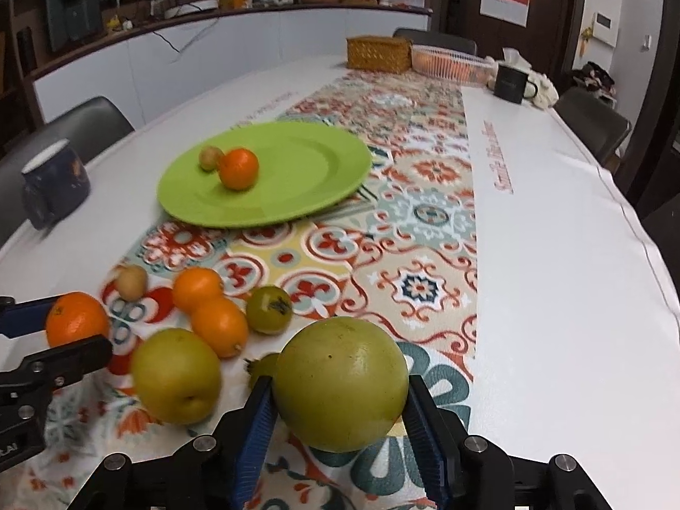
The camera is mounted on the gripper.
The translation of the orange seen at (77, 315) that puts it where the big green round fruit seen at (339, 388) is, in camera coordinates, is 130 millimeters right, 18 millimeters down and 27 millimeters back.
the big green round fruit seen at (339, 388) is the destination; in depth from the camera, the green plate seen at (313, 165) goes closer
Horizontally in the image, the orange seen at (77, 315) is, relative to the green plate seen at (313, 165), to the left.
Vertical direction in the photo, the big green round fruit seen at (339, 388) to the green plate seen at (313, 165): up.
